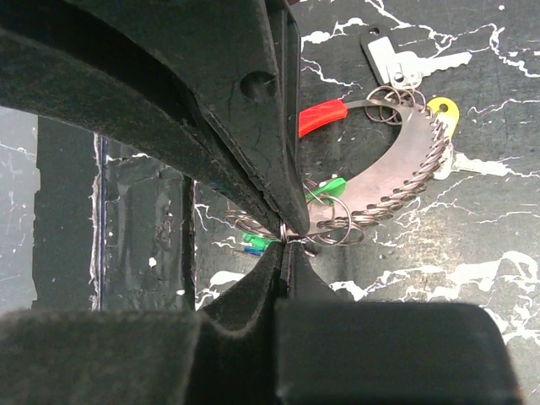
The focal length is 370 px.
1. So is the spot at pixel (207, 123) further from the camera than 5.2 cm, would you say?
yes
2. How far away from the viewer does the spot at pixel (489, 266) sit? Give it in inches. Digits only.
8.2
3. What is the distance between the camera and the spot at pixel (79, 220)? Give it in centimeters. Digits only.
27.9
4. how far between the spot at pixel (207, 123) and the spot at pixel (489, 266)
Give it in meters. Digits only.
0.195
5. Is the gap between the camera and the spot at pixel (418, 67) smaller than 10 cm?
no
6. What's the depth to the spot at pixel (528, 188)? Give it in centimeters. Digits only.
20.6
